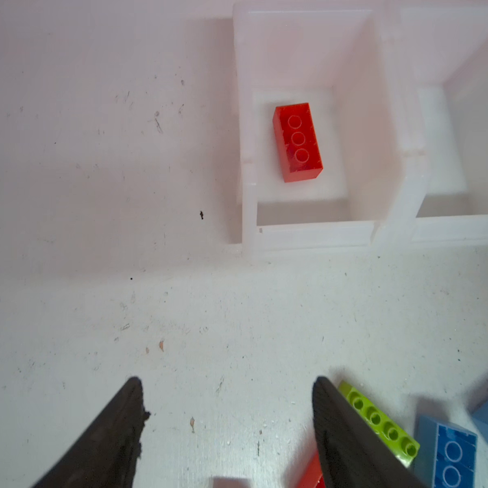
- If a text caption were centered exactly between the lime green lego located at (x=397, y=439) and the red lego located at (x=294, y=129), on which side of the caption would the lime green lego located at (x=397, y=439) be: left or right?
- right
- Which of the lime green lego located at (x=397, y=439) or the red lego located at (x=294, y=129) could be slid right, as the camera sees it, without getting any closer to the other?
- the lime green lego
